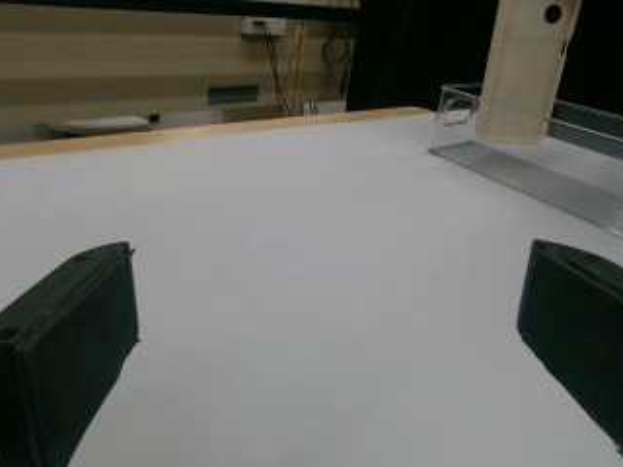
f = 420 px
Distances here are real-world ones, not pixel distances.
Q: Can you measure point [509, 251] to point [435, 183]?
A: That's roughly 4.6 in.
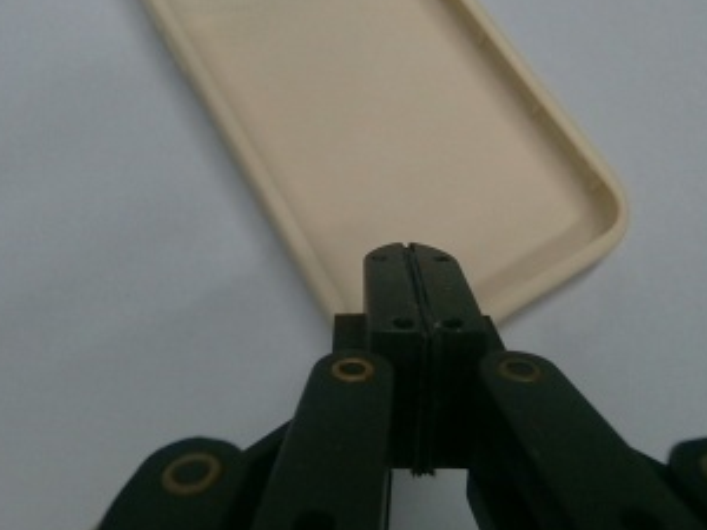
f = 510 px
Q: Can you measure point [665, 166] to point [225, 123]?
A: That's roughly 4.9 in.
